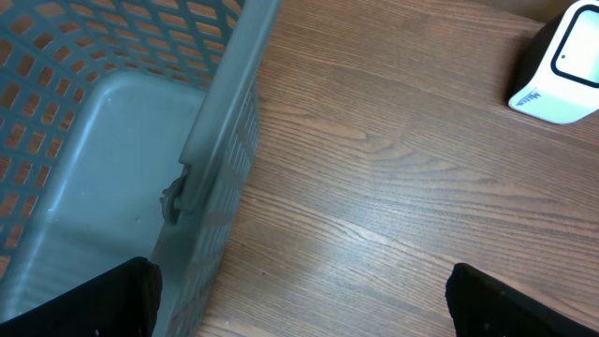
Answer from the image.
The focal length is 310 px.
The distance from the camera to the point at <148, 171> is 386 mm.
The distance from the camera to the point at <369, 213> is 397 mm.
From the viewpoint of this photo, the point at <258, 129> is 384 mm away.
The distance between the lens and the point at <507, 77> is 429 mm.
